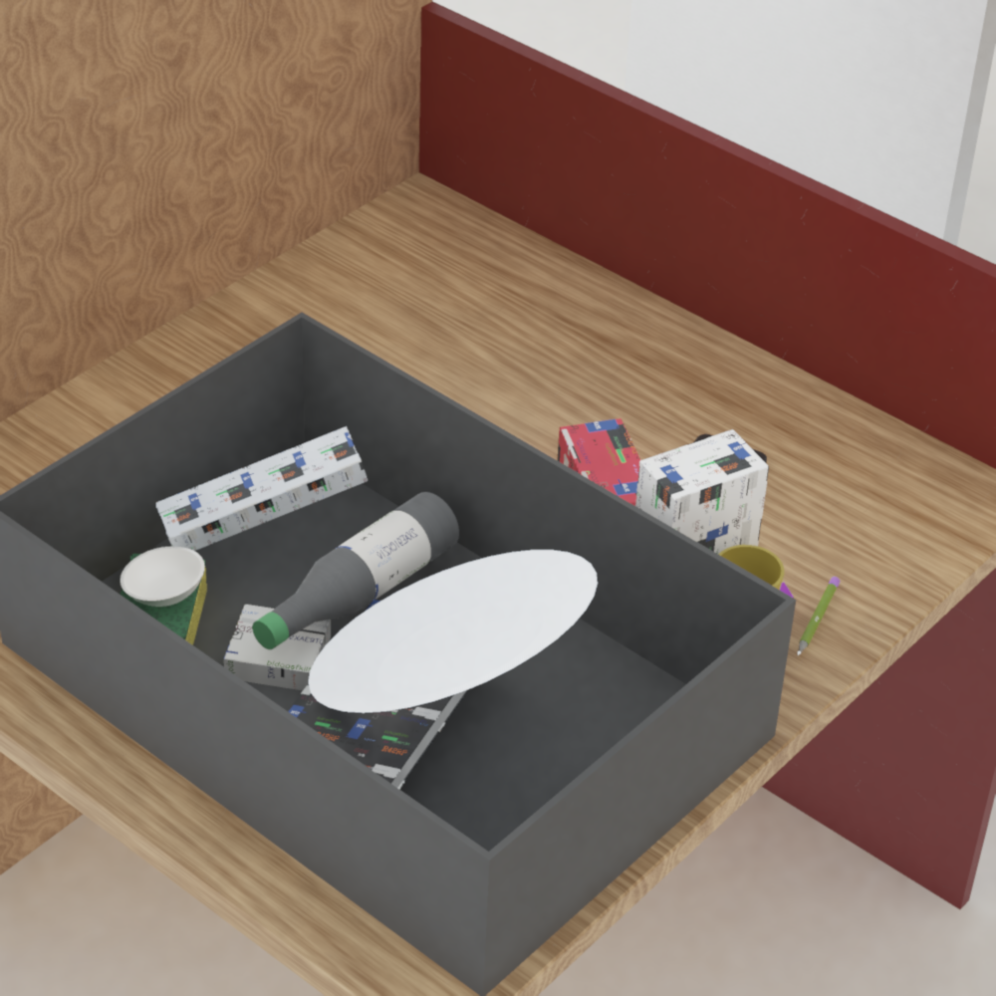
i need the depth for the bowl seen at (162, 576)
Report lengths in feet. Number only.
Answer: 7.4
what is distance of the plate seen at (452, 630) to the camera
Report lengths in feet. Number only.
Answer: 6.8
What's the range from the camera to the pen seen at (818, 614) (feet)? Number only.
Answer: 7.6
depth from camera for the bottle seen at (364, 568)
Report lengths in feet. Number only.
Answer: 7.3
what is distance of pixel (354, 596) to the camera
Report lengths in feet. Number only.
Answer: 7.3
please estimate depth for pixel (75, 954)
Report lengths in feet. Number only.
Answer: 9.1
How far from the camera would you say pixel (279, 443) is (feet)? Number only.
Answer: 8.0
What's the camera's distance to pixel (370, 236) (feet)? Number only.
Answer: 9.1
